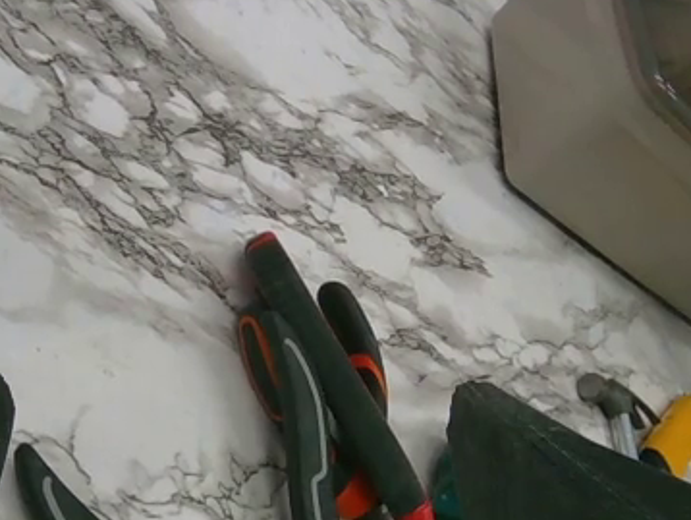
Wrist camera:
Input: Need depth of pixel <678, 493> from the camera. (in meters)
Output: I'd estimate 0.092 m.
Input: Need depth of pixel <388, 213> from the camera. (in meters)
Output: I'd estimate 0.431 m.
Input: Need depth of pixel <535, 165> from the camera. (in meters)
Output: I'd estimate 0.520 m.
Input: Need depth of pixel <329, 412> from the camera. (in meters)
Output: I'd estimate 0.289 m.
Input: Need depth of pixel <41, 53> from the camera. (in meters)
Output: I'd estimate 0.311 m.
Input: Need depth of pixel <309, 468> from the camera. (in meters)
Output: I'd estimate 0.277 m.
